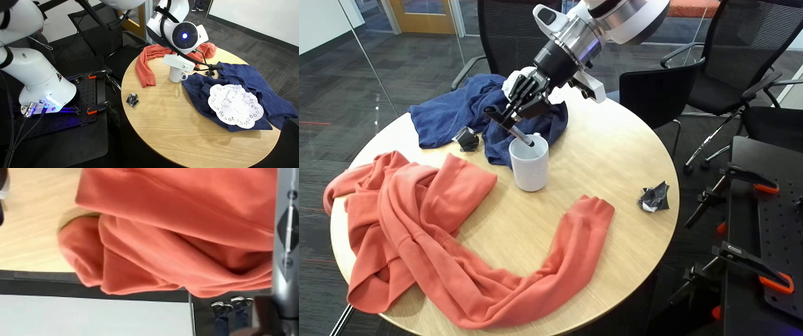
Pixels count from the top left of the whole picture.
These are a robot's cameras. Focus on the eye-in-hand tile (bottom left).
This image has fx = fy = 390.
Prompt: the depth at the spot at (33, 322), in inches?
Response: 109.4 in

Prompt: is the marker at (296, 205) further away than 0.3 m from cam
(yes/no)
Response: no

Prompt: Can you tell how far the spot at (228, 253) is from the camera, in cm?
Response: 39.2 cm

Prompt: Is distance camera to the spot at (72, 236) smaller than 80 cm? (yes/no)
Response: yes

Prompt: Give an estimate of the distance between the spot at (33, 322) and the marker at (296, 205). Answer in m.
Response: 2.808 m

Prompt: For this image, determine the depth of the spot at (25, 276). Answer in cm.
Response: 286.7 cm

